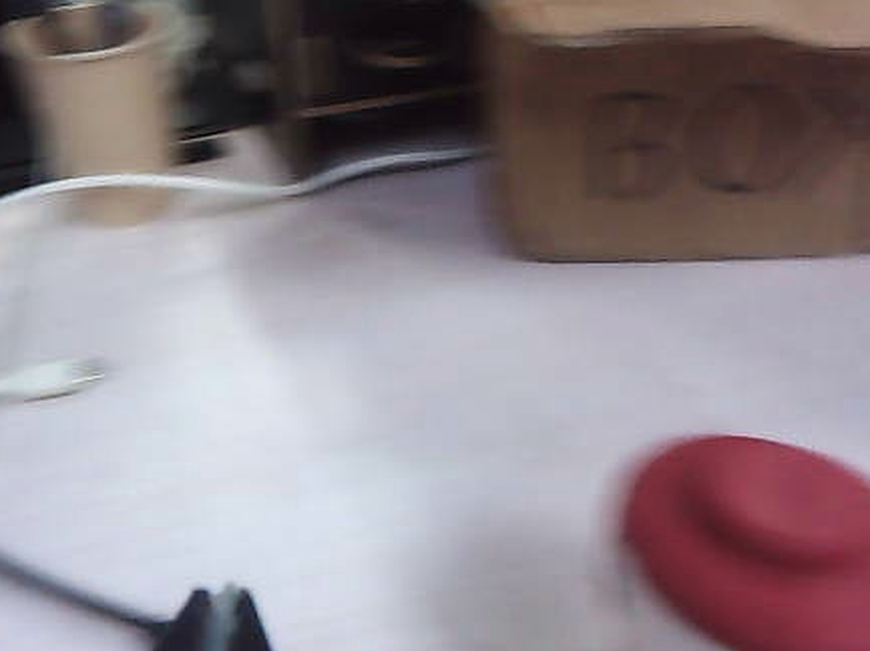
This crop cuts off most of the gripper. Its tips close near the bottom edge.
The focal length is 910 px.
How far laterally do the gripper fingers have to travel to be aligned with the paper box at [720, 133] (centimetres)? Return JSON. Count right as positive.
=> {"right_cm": 17}
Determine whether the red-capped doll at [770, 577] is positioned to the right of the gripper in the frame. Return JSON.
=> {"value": true}
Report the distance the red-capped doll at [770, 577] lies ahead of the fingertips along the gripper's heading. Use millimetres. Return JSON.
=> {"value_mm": 63}
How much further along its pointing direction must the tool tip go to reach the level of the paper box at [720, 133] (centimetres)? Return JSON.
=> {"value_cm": 28}
